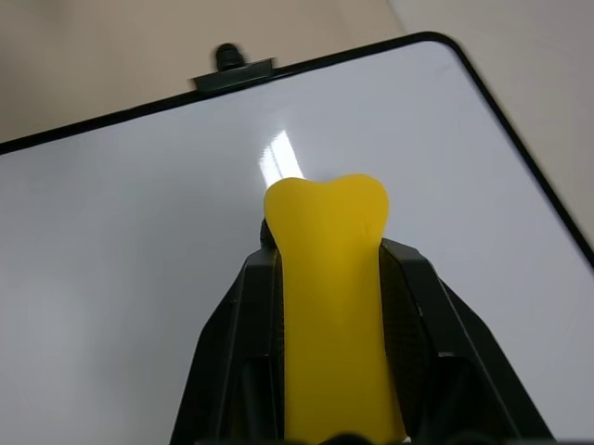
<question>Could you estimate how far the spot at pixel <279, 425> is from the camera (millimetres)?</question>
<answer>66</answer>
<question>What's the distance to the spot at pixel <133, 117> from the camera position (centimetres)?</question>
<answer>12.3</answer>
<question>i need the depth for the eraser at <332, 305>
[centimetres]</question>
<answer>8.6</answer>
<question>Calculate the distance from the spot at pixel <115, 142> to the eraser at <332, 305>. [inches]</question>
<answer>3.5</answer>
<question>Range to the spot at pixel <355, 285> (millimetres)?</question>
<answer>89</answer>
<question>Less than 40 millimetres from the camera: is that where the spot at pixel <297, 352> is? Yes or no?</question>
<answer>No</answer>
